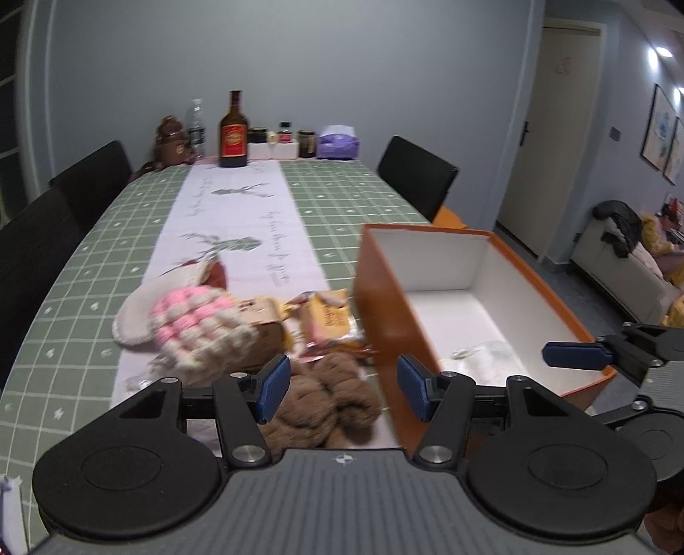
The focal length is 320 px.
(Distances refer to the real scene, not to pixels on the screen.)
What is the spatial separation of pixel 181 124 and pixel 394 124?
81.2cm

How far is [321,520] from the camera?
0.141 feet

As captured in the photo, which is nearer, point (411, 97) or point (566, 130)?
point (411, 97)

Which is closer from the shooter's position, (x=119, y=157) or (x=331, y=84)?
(x=119, y=157)

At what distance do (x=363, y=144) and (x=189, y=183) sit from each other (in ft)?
2.307

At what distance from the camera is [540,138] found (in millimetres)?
2163

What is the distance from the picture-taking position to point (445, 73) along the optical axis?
107.2cm

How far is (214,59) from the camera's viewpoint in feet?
2.696

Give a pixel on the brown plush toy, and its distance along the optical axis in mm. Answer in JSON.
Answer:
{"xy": [324, 397], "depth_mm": 271}

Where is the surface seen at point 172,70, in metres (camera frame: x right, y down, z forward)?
(-0.586, -0.739, 0.791)

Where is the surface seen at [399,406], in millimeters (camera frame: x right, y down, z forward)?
(55, 119, 297)

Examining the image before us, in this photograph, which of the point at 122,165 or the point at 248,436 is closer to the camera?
the point at 248,436

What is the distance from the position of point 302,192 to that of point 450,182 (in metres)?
0.379

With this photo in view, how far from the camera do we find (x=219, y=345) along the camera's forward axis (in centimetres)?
24.7

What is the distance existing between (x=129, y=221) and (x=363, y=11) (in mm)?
1056

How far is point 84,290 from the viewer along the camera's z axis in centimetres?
39.3

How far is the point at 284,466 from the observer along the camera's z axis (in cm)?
5.7

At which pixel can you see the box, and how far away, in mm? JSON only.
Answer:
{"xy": [385, 307], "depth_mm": 335}

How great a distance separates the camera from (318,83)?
989mm
